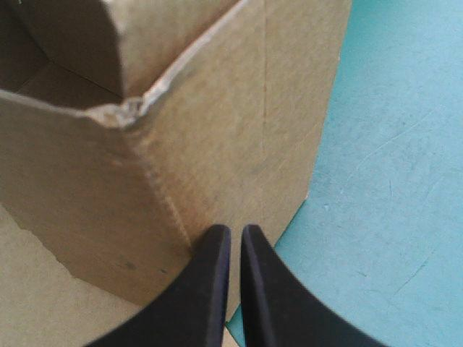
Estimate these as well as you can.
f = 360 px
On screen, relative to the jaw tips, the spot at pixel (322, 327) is lower.
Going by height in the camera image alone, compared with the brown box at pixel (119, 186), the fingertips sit lower.
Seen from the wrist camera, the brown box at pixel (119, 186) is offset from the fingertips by 3 centimeters left.
